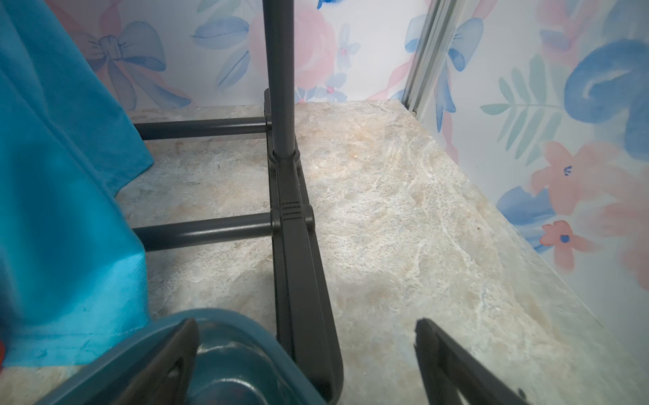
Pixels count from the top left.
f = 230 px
extra camera distance point x=178, y=102 compared to point x=526, y=345 ... 22.8 cm
Euclidean point x=497, y=373–point x=83, y=387 ... 23.5 cm
distance from camera to point x=370, y=181 ... 28.2 cm
nearer to lens (point x=499, y=106 / point x=536, y=377) ... point x=536, y=377
depth to point x=83, y=387 ... 9.6 cm
distance from camera to point x=497, y=373 ... 15.6 cm
Euclidean point x=499, y=106–point x=536, y=377 ... 28.4 cm
